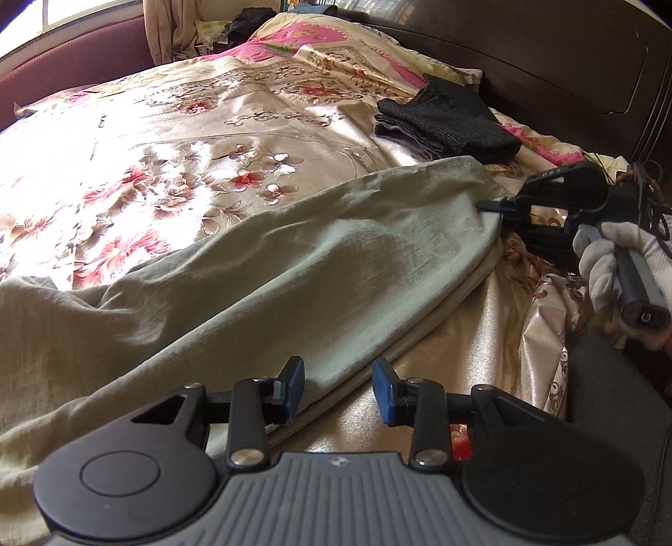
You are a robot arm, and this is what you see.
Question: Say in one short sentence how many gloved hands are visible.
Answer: One gloved hand is visible.

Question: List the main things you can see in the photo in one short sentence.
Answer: There is a bed with a shiny floral bedspread, a dark headboard, a sage-green cloth, folded black clothing, a curtain and a gloved hand holding a gripper.

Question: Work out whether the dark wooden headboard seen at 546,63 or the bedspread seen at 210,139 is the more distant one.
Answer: The dark wooden headboard.

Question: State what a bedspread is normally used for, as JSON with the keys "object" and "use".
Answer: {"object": "bedspread", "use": "covering a bed"}

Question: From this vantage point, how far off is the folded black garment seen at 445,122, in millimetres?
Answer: 442 mm.

